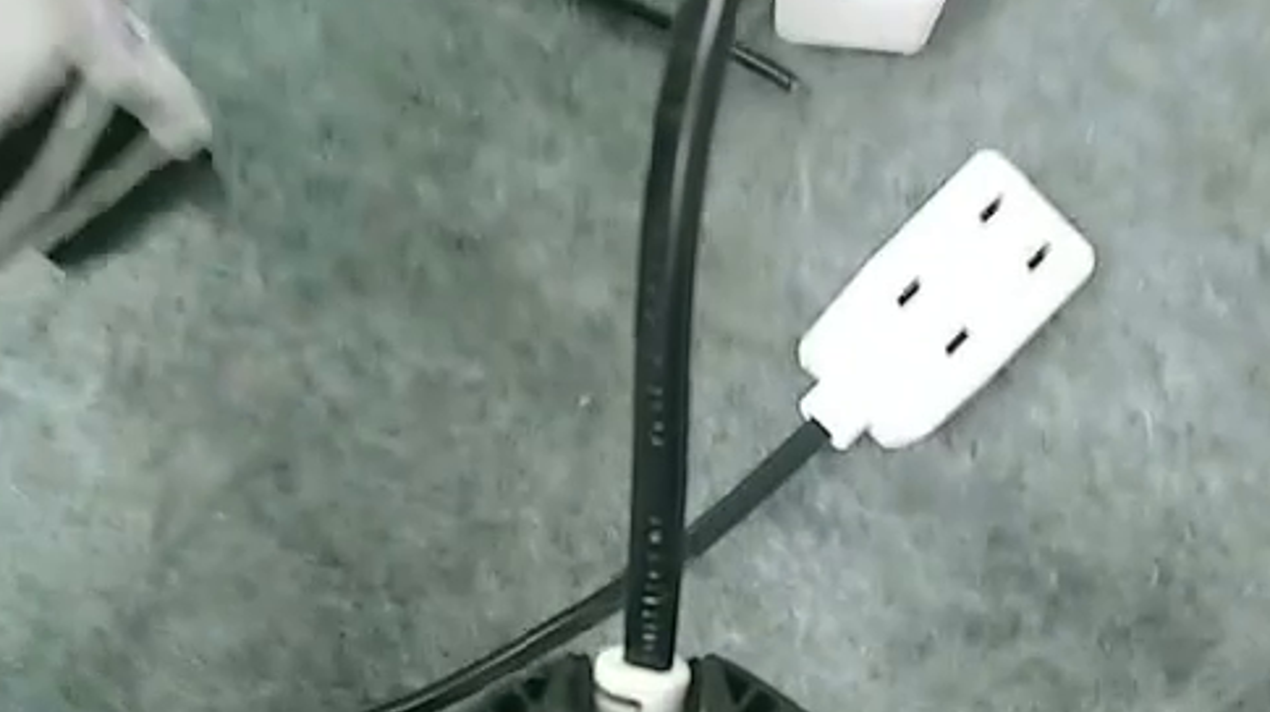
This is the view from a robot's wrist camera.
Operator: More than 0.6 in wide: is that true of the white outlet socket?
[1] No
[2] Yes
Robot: [2]
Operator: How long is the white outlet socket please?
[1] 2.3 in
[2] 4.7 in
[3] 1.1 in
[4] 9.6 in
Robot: [1]
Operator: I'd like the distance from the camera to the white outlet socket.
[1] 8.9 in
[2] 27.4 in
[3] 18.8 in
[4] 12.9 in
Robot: [1]
